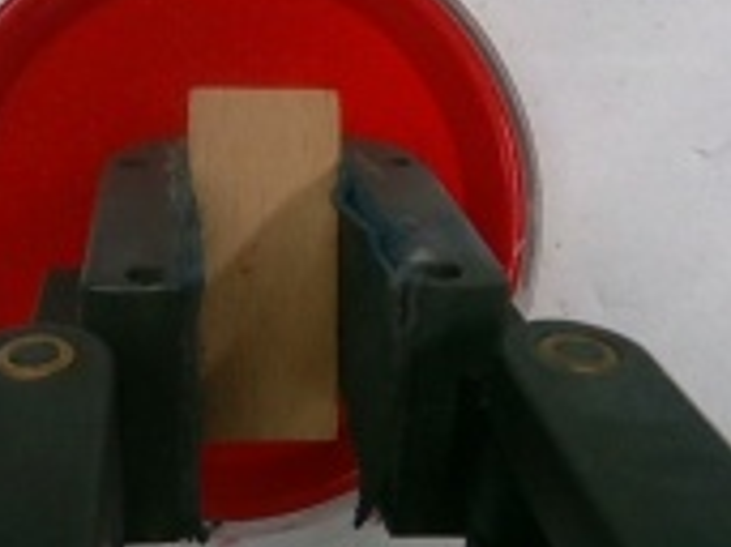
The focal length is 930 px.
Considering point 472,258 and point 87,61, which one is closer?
point 472,258

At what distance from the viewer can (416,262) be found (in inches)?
3.30

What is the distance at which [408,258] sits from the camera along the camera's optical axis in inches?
3.32

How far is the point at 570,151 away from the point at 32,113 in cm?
7.3

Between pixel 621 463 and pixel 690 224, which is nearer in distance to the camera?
pixel 621 463

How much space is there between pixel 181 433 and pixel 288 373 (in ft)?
0.075

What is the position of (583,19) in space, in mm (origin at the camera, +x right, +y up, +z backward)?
(29, 35, -133)

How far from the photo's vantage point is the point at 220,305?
101mm

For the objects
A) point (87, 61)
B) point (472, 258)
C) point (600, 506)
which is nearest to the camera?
point (600, 506)

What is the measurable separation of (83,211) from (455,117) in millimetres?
48

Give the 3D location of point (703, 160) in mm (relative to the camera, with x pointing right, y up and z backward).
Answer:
(45, 15, -135)

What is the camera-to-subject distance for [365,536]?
0.430ft

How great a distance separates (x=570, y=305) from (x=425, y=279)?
57mm

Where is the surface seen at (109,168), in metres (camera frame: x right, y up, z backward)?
(-0.028, 0.012, -0.099)

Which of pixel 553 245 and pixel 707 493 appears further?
pixel 553 245

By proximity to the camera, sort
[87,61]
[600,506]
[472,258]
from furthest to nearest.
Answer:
1. [87,61]
2. [472,258]
3. [600,506]

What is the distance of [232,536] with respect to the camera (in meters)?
0.128

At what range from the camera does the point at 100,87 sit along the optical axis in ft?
0.378

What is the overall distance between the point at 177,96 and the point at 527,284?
0.054m

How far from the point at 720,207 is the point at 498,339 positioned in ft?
0.212

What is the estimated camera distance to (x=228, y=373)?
10.2 centimetres

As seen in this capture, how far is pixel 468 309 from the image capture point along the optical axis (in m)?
0.082

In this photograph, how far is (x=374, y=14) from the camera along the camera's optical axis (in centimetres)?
11.6
